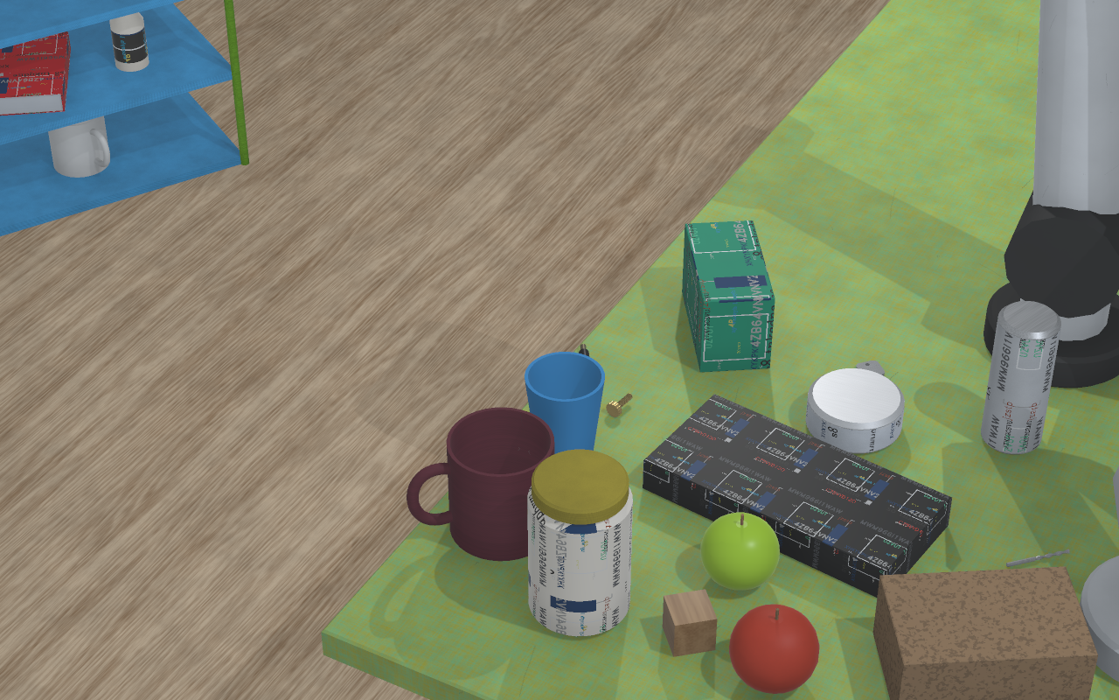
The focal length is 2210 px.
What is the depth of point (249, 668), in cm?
262.6
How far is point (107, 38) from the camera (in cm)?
348.1
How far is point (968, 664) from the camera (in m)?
1.65
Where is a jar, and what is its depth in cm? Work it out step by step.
Position in the image: (580, 542)
Opposite edges: (580, 450), (580, 635)
Span in the image = 635 - 450 = 185 px
True span ≈ 14.9 cm
Depth = focal length × true span / span in the image = 2210 × 14.9 / 185 = 178.0 cm
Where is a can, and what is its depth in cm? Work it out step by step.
Position in the image: (1020, 377)
Opposite edges: (1007, 453), (1033, 301)
Span in the image = √((1033 - 1007)² + (453 - 301)²) = 154 px
True span ≈ 14.0 cm
Depth = focal length × true span / span in the image = 2210 × 14.0 / 154 = 200.9 cm
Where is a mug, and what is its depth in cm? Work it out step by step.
Position in the image: (483, 498)
Opposite edges: (461, 547), (497, 408)
Span in the image = √((497 - 461)² + (547 - 408)²) = 144 px
True span ≈ 12.0 cm
Depth = focal length × true span / span in the image = 2210 × 12.0 / 144 = 184.2 cm
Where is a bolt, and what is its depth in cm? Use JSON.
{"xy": [616, 407], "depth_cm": 196.5}
